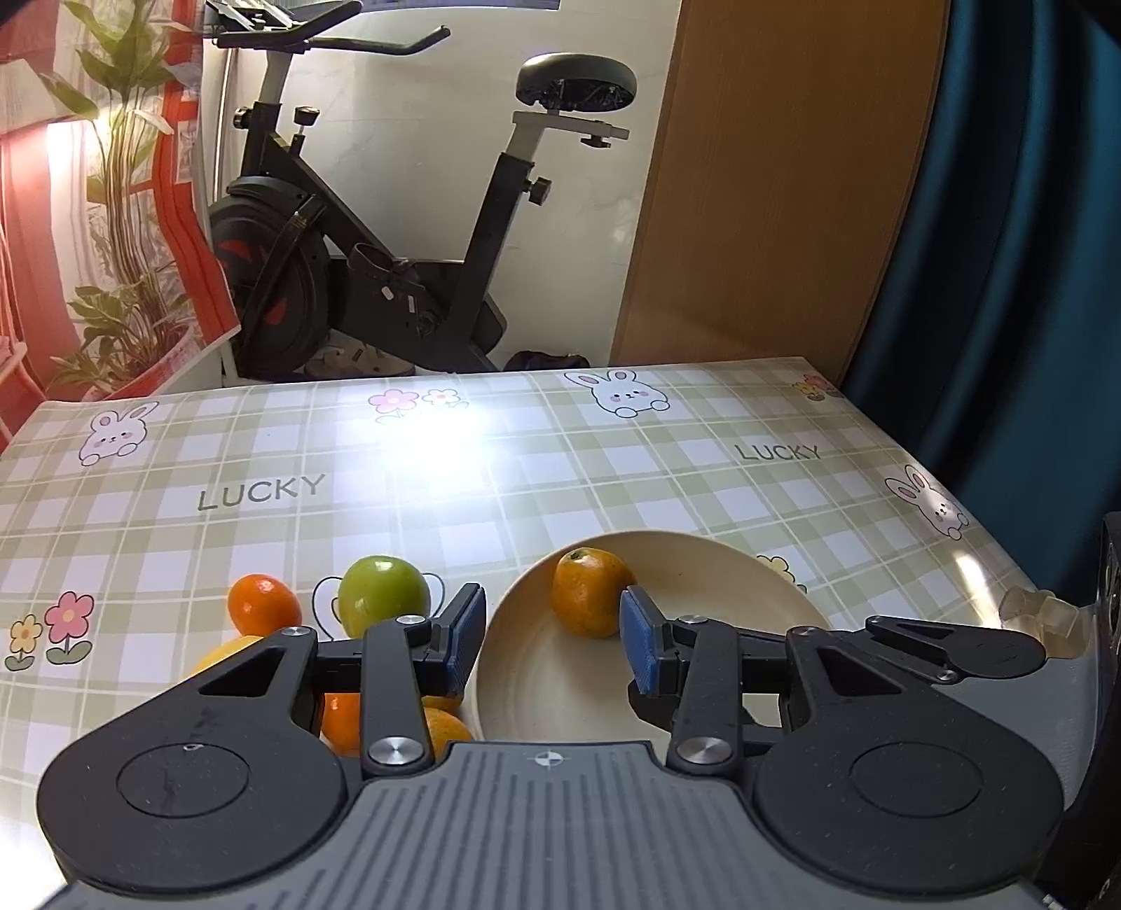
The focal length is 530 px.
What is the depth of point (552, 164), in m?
1.078
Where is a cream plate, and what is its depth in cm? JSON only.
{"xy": [543, 684], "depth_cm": 23.7}
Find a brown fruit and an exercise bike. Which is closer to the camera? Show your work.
Brown fruit: pixel (589, 579), depth: about 24.4 cm
Exercise bike: pixel (429, 314), depth: about 100.0 cm
Depths: 24.4 < 100.0
Closer to the camera: brown fruit
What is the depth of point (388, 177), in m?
1.119
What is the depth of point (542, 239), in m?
1.206
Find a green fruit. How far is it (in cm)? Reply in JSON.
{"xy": [379, 589], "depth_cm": 22.3}
